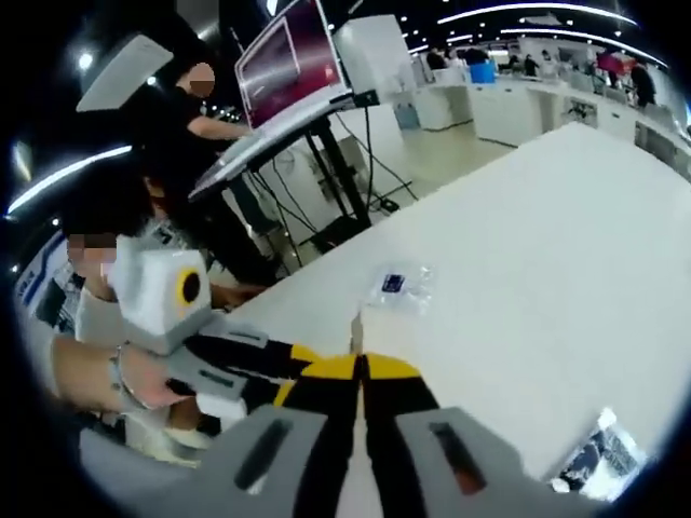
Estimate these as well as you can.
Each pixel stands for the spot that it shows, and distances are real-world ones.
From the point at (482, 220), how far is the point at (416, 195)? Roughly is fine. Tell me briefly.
Looks like 162 cm.

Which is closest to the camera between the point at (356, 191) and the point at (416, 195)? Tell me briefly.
The point at (356, 191) is nearer the lens.

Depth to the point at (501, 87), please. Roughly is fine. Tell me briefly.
That's 148 cm.

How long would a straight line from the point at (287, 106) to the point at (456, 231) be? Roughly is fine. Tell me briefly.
approx 40 cm

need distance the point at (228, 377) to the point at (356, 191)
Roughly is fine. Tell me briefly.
My estimate is 57 cm.

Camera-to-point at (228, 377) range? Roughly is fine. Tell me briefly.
Roughly 12 cm from the viewpoint.

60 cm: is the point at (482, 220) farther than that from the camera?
no

